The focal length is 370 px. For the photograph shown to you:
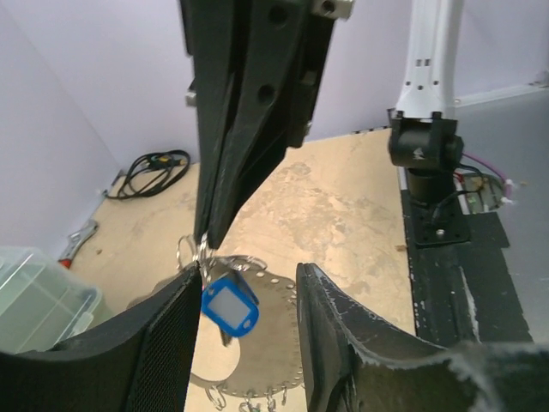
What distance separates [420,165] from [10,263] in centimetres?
50.6

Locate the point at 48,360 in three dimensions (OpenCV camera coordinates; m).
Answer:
(-0.029, 0.019, 0.046)

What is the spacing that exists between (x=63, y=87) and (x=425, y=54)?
0.837 meters

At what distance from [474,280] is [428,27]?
1.005ft

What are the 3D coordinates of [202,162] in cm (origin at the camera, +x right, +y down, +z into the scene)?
(-3.5, -2.1, 17.7)

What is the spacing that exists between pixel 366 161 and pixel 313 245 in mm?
220

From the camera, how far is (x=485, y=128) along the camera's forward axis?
0.653m

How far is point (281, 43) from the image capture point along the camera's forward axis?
0.510 ft

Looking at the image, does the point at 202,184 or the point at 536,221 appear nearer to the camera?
the point at 202,184

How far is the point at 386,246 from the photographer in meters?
0.534

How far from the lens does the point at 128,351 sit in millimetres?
72

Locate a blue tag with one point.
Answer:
(230, 307)

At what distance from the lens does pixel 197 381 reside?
1.528 ft

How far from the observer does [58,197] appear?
2.749 feet

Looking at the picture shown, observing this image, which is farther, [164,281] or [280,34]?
[164,281]

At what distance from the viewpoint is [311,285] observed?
0.127 m

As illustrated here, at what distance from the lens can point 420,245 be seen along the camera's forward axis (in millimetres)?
508
